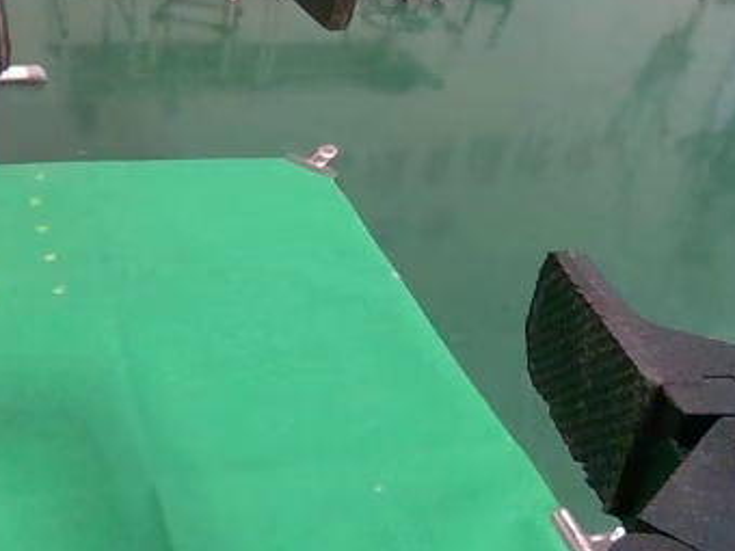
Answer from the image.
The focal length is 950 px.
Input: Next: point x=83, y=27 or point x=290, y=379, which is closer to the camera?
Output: Pretty sure it's point x=290, y=379.
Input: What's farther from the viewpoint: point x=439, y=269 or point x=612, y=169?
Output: Point x=612, y=169 is further away.
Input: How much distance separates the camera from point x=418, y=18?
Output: Approximately 362cm.
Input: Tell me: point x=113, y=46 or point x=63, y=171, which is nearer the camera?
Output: Point x=63, y=171 sits closer.
